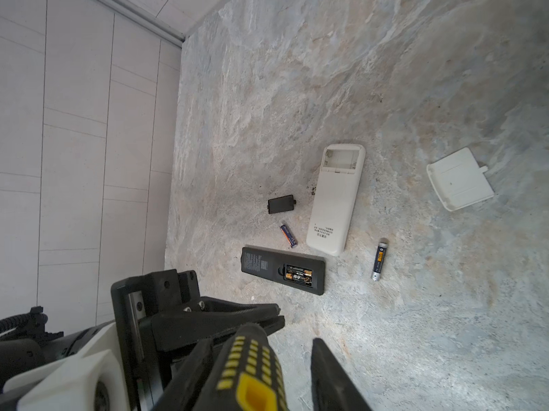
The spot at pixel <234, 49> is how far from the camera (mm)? I'd estimate 513 mm.
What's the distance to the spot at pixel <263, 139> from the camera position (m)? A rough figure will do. Close to 0.43 m.
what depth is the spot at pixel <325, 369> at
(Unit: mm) Roughly 72 mm from the viewpoint.
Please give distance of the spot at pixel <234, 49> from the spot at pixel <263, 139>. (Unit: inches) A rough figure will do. ~9 in
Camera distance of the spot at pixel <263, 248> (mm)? About 413 mm from the camera.
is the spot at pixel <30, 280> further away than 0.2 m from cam Yes
